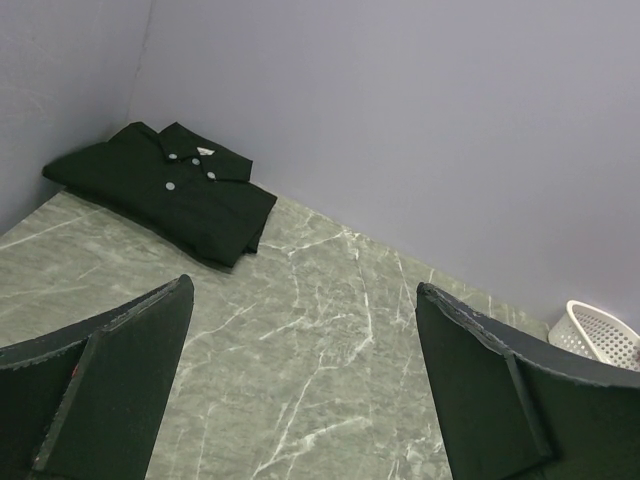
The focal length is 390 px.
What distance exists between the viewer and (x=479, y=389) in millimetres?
91

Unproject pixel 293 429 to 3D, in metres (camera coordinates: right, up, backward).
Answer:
(-0.027, -0.201, -0.418)

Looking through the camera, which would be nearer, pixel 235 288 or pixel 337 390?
pixel 337 390

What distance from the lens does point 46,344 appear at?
0.08m

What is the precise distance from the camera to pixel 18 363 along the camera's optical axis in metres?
0.07

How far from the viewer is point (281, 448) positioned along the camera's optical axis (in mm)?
397

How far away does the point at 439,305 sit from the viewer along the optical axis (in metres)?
0.12

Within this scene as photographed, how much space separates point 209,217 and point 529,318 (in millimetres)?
721

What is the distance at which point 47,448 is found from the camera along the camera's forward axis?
7.1cm

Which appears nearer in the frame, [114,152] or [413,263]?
[114,152]

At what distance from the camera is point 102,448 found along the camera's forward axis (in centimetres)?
8.8

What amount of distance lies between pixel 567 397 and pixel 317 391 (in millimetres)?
439

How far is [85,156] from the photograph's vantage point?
1.744ft

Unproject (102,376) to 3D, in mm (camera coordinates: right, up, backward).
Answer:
(-49, -30, -88)

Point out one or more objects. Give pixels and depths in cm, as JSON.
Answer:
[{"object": "plain black collared shirt", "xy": [165, 185], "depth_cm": 54.7}]

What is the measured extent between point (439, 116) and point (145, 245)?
0.49 meters

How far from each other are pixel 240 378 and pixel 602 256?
74.8 centimetres

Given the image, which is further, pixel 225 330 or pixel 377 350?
pixel 377 350
